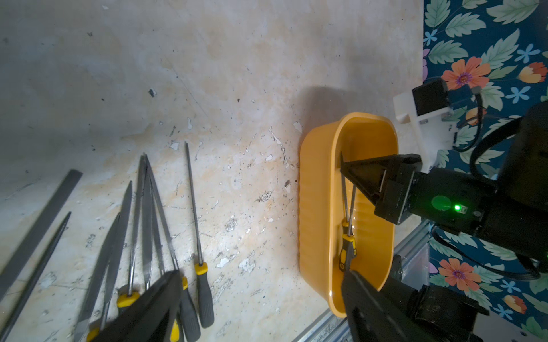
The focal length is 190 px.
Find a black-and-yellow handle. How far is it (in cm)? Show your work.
Position in the image: (204, 291)
Edge pixels: (201, 264), (207, 327)
Apparent size = sqrt((207 - 201)^2 + (327 - 264)^2) = 63 px
True size: about 6.1 cm
Distance = focal length * true size / apparent size = 190 * 6.1 / 63 = 18.4 cm
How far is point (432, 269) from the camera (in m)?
0.613
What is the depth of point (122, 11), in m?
0.157
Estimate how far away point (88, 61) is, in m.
0.148
